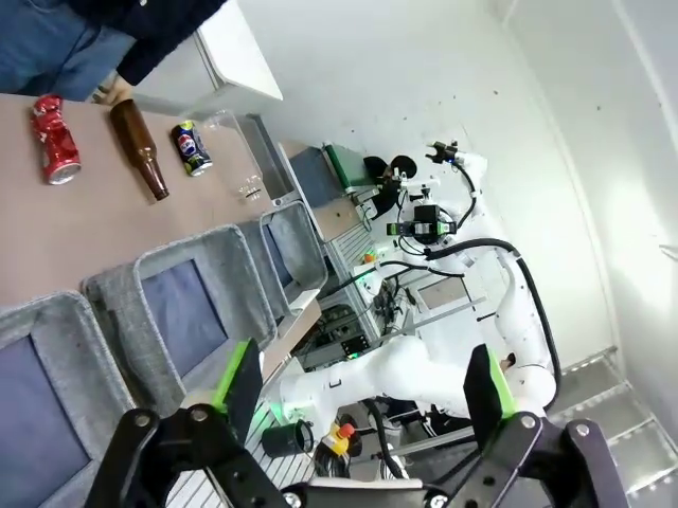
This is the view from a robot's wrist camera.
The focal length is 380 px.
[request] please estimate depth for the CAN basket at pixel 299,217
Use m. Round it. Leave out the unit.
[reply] 0.86
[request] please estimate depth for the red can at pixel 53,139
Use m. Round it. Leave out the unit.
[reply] 0.42
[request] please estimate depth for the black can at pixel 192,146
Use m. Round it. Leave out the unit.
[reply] 0.75
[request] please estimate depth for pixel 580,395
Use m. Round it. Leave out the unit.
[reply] 2.43
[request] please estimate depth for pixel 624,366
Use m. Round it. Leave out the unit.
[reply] 2.43
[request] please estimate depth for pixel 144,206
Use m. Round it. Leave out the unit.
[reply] 0.64
